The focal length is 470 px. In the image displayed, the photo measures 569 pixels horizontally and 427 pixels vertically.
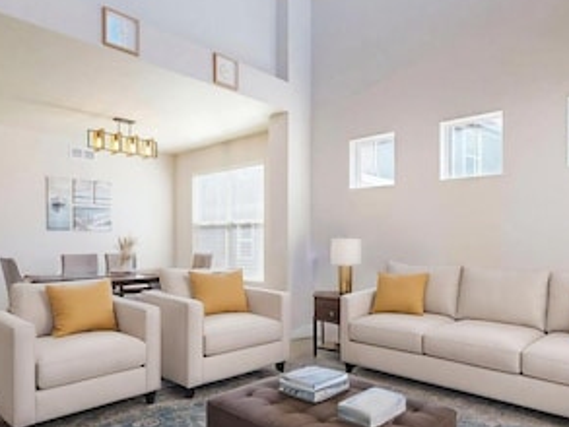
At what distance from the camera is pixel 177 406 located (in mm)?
2942

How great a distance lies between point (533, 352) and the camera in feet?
9.28

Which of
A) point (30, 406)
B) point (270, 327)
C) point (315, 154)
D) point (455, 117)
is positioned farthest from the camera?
point (315, 154)

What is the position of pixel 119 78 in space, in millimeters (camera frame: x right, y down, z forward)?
(-1473, -1144, 4411)

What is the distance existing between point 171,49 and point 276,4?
6.13ft

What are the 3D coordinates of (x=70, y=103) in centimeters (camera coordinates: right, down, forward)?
(-225, -109, 517)

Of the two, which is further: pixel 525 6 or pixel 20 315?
pixel 525 6

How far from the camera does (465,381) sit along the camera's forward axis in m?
3.09

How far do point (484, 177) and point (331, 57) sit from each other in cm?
232

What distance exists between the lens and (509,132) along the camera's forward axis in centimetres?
412

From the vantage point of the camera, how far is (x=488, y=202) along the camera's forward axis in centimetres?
418

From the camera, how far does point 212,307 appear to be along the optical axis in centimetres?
378

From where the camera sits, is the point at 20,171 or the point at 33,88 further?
the point at 20,171

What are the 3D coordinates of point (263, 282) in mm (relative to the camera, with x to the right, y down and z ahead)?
(-304, 1024, 6502)

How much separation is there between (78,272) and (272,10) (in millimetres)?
3861

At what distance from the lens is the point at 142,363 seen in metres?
2.98

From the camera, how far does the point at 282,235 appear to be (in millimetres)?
5286

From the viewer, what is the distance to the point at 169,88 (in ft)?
15.3

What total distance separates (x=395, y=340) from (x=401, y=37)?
10.2ft

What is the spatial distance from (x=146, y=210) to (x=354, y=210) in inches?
146

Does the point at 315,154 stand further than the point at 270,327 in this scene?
Yes

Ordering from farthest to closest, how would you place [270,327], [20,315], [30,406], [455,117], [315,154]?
[315,154], [455,117], [270,327], [20,315], [30,406]

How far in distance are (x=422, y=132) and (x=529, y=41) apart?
1.09 m
